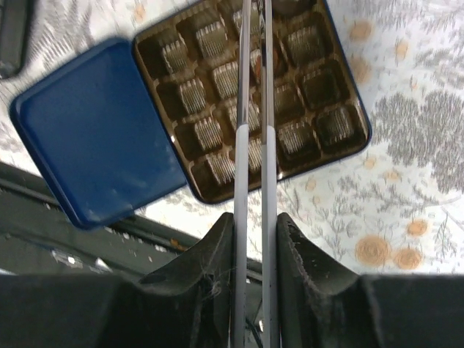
If the gripper pushed the shiny brown moulded insert seen at x=186, y=49 sideways away from itself, which way would the shiny brown moulded insert seen at x=186, y=49 slide, left or right, from the camera's view? Return JSON.
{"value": "left"}
If the photo were cut vertically halfway between the blue lid seen at x=86, y=121 and the shiny brown moulded insert seen at x=186, y=49, would the blue lid seen at x=86, y=121 be on the left or right piece? Return JSON.
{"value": "left"}
For the blue lid seen at x=86, y=121 to come early in a sideways sweep across the picture, which side should the sweep start on, left or right? Return JSON.
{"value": "left"}
